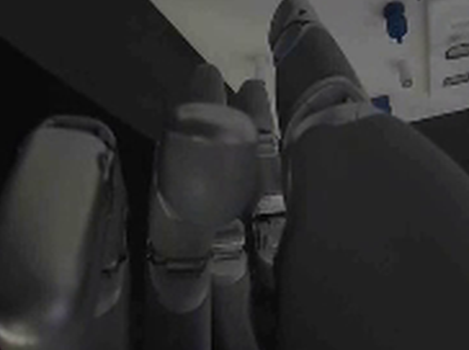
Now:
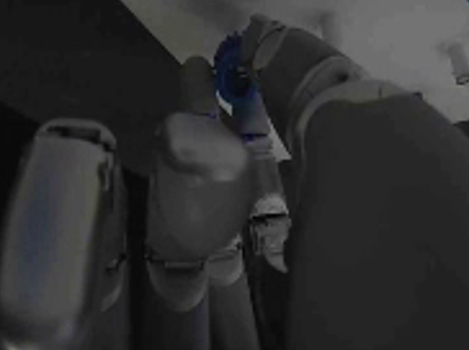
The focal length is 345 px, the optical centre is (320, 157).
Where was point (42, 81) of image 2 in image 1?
[131, 88]
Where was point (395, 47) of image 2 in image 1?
[358, 65]
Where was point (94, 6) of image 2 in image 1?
[173, 45]
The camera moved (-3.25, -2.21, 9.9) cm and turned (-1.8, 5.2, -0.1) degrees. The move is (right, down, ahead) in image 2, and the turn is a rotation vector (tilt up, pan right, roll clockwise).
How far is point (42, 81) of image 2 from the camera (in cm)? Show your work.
Same point in image 1: (131, 88)
Lens distortion: too large to triangulate
Depth ≈ 15.1 cm
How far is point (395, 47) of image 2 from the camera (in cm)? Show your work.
Same point in image 1: (358, 65)
Lens distortion: too large to triangulate
Depth ≈ 17.2 cm
